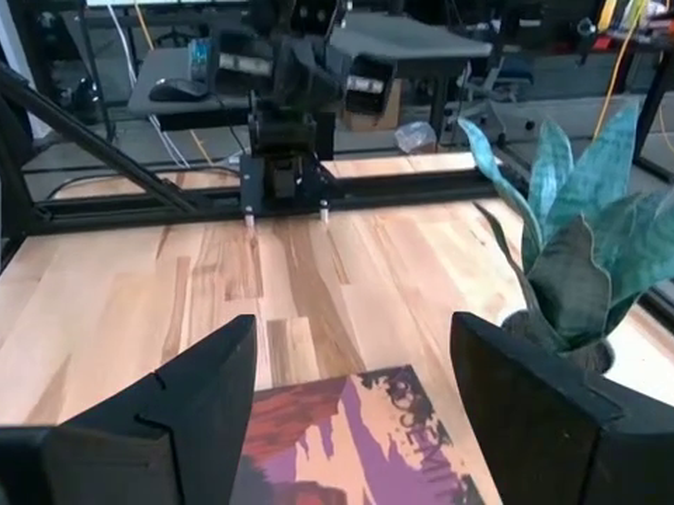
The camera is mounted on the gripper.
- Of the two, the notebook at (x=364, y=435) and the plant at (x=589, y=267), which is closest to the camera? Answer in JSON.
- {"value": "plant"}
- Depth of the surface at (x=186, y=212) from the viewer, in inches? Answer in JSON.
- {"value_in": 25.0}
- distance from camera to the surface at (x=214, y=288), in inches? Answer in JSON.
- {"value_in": 20.4}
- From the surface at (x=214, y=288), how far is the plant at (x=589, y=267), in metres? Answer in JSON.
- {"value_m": 0.387}
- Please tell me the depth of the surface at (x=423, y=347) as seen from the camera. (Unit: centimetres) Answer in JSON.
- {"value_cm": 44.8}
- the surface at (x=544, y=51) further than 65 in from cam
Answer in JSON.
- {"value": true}
